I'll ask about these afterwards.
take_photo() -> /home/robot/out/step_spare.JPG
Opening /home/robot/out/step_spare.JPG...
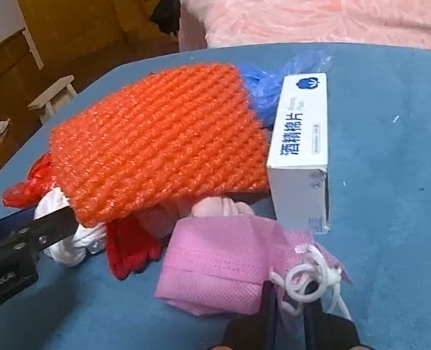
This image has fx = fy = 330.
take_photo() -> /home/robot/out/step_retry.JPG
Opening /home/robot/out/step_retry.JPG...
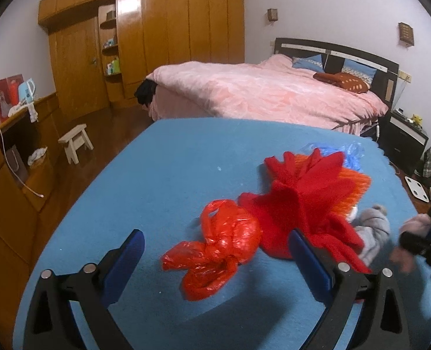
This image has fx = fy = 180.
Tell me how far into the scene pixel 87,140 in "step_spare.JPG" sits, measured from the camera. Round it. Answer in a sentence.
In camera coordinates, pixel 87,140 in "step_spare.JPG" has a depth of 0.17 meters.
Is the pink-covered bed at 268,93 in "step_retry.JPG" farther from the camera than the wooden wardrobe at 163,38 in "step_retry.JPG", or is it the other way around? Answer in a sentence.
Of the pink-covered bed at 268,93 in "step_retry.JPG" and the wooden wardrobe at 163,38 in "step_retry.JPG", the more remote from the camera is the wooden wardrobe.
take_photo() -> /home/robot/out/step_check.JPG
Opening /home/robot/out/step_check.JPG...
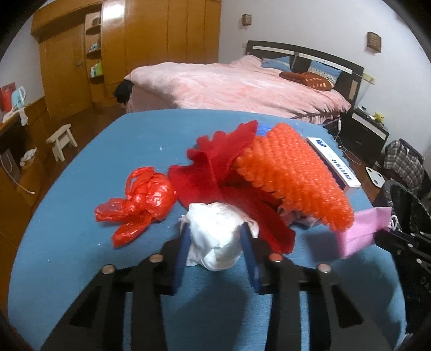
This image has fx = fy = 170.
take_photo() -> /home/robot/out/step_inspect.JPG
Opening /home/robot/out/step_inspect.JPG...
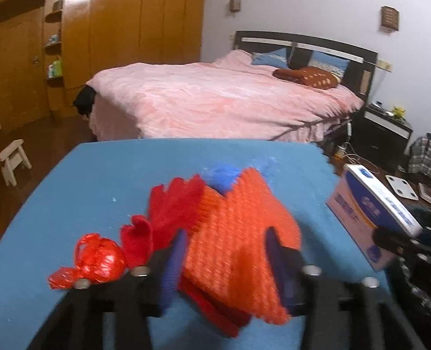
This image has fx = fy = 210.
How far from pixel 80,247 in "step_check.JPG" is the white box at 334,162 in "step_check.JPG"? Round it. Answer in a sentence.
Taking depth into account, the white box at 334,162 in "step_check.JPG" and pixel 80,247 in "step_check.JPG" are 0.32 meters apart.
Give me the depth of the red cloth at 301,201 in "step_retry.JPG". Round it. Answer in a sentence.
In camera coordinates, the red cloth at 301,201 in "step_retry.JPG" has a depth of 0.14 meters.
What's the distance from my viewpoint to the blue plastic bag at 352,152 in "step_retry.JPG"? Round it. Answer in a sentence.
The scene depth at the blue plastic bag at 352,152 in "step_retry.JPG" is 0.24 meters.
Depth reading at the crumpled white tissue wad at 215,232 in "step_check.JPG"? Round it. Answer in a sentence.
The camera is separated from the crumpled white tissue wad at 215,232 in "step_check.JPG" by 0.12 meters.
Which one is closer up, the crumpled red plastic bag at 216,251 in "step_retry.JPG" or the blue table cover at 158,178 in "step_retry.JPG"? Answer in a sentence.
Looking at the crumpled red plastic bag at 216,251 in "step_retry.JPG" and the blue table cover at 158,178 in "step_retry.JPG", the camera sits closer to the crumpled red plastic bag.
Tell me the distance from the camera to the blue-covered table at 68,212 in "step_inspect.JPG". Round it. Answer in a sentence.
Along the camera's viewing axis, the blue-covered table at 68,212 in "step_inspect.JPG" is 0.25 meters out.
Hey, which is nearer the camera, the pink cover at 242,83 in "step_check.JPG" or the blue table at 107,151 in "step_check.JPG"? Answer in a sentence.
The nearer to the camera, of the pink cover at 242,83 in "step_check.JPG" and the blue table at 107,151 in "step_check.JPG", is the blue table.
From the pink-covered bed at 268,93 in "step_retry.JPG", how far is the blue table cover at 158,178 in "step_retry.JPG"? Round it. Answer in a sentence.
The actual distance between the pink-covered bed at 268,93 in "step_retry.JPG" and the blue table cover at 158,178 in "step_retry.JPG" is close to 0.51 meters.
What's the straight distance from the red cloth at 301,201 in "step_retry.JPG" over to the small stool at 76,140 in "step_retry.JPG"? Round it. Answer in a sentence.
distance from the red cloth at 301,201 in "step_retry.JPG" to the small stool at 76,140 in "step_retry.JPG" is roughly 1.76 meters
